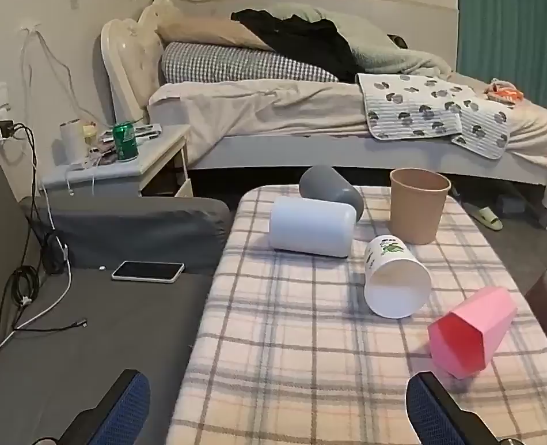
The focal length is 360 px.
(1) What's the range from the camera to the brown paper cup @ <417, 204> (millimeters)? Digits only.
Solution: 451
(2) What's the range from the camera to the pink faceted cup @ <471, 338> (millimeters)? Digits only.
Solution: 259
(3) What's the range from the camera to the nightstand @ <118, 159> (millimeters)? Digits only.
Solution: 984
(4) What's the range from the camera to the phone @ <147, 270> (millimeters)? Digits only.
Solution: 768
